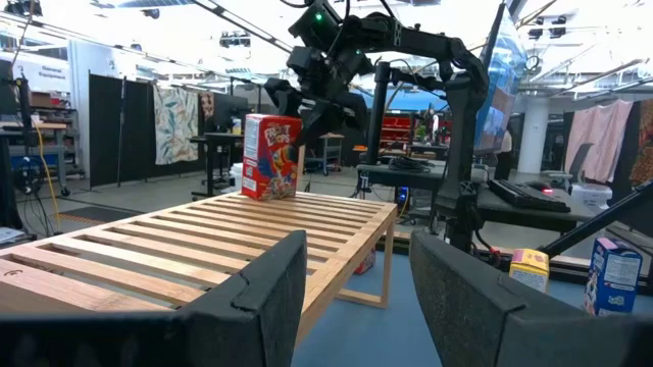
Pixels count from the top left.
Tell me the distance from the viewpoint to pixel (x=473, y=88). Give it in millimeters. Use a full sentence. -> The z-distance from the camera to pixel (x=473, y=88) is 645 millimeters.
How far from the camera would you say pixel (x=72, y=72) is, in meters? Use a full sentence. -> Pixel (x=72, y=72) appears at a camera distance of 4.019 meters.
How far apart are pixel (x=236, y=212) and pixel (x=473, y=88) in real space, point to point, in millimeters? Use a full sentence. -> The estimated distance from pixel (x=473, y=88) to pixel (x=236, y=212) is 516 millimeters.
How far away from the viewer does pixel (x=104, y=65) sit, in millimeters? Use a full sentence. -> Pixel (x=104, y=65) lies at roughly 4252 millimeters from the camera.
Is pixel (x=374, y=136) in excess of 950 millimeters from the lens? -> Yes.
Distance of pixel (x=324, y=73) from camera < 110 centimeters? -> Yes.
